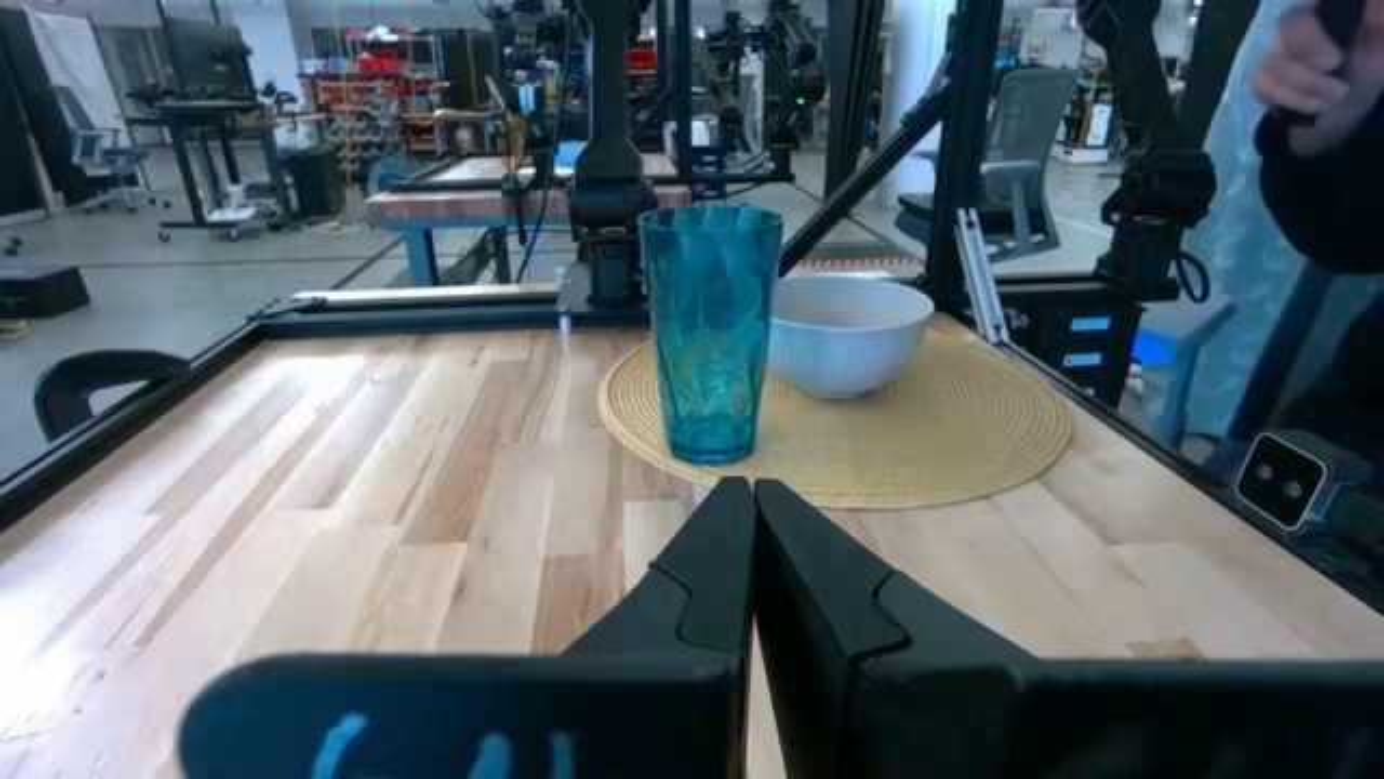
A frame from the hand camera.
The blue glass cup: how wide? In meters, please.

~0.072 m

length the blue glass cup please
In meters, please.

~0.171 m

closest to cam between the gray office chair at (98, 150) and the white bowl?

The white bowl

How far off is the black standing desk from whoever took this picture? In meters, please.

~3.976 m

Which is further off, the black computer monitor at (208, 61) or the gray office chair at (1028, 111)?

The black computer monitor

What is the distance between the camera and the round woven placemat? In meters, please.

~0.532 m

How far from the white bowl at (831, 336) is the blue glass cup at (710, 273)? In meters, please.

~0.138 m

